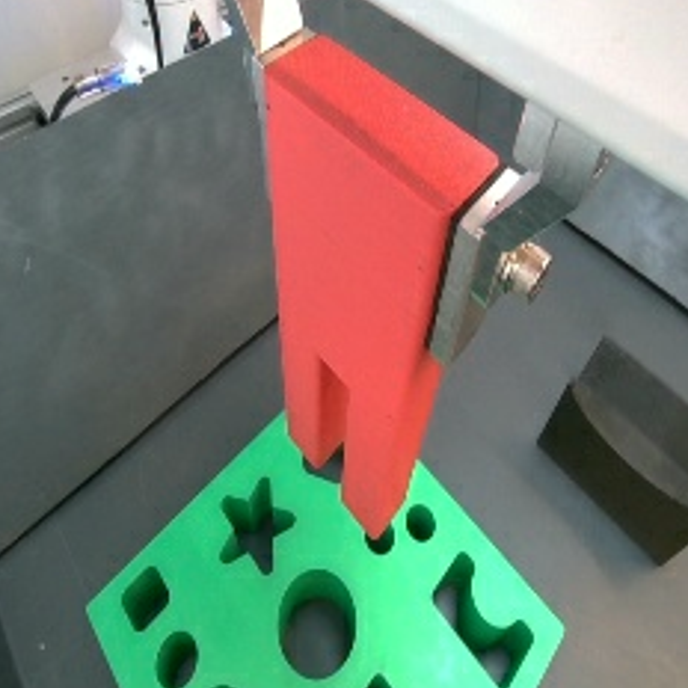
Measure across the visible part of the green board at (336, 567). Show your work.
Actual size ≈ 27.3 cm
Endpoints: (126, 567), (511, 567)
Size in the image = 511 - 126 = 385 px
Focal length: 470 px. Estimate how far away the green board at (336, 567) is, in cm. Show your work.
Depth = focal length * actual size / size in the image = 470 * 27.3 / 385 = 33.3 cm
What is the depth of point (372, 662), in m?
0.300
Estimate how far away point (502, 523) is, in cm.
39.9
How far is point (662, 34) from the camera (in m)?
0.061
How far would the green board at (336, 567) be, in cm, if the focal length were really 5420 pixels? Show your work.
Depth = focal length * actual size / size in the image = 5420 * 27.3 / 385 = 384.3 cm
